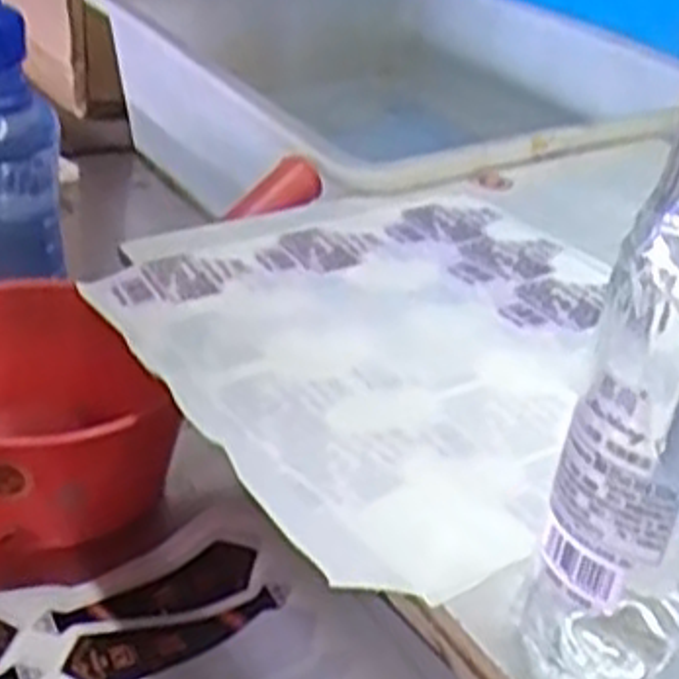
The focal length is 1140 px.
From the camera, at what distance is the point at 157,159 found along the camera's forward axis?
44.85 inches

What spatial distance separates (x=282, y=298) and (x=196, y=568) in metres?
0.148

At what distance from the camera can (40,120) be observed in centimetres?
72.2

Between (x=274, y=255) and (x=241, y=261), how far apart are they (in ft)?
0.063

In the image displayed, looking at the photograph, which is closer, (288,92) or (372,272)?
(372,272)

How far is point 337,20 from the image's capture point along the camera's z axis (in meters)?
1.316

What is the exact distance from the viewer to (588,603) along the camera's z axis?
0.330 m

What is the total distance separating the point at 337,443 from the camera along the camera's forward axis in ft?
1.586

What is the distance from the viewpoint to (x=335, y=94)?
52.23 inches

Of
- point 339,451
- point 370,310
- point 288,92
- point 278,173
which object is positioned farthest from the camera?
point 288,92

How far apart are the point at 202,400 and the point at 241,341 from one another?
51mm

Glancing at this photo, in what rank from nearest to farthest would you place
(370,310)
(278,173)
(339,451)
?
(339,451), (370,310), (278,173)

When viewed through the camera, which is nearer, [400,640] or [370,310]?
[400,640]

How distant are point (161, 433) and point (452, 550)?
0.213m

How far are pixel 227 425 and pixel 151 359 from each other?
0.280 ft

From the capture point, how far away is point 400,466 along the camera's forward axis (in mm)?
472

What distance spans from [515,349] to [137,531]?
22.1 cm

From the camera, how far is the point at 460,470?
0.469m

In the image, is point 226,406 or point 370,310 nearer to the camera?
point 226,406

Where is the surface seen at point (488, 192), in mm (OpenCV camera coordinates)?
(97, -95, 756)

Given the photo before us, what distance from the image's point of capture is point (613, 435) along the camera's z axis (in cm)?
31.2

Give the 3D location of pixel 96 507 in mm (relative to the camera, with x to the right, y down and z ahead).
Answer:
(-125, 87, 587)

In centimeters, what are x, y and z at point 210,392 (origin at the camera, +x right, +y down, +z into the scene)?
(-5.9, 2.5, 52.8)
